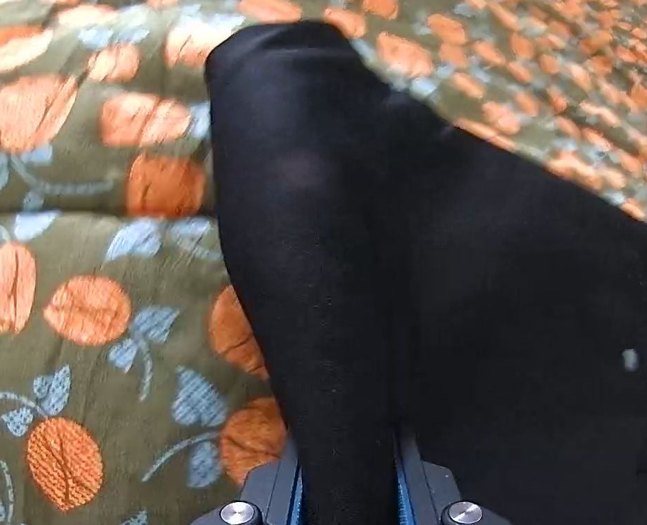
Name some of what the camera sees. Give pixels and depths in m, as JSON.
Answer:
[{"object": "folded black pants", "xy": [458, 276], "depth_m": 0.149}]

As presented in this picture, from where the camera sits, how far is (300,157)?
0.13 m

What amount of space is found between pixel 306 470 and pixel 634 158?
21.06 inches

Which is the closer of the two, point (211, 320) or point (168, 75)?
point (211, 320)

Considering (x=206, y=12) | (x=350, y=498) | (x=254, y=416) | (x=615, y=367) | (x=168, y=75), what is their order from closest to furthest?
1. (x=350, y=498)
2. (x=254, y=416)
3. (x=615, y=367)
4. (x=168, y=75)
5. (x=206, y=12)

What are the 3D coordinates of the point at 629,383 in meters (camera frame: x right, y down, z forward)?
(0.150, 0.054, 0.165)

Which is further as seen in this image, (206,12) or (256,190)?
(206,12)

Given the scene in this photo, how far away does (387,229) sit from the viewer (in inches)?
5.65

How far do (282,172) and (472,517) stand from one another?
3.97 inches

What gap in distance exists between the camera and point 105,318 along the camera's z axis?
13.4cm

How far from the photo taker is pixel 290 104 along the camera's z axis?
0.14 meters

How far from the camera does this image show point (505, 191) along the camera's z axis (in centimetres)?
17.8

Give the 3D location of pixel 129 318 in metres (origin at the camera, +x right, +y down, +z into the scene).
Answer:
(-0.067, 0.018, 0.137)

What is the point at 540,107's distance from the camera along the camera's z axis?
36.6 cm

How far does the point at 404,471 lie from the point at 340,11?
12.61 inches

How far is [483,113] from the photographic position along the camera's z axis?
0.31 metres

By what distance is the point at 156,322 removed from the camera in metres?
0.14

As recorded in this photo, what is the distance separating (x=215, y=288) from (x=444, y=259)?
8.4cm
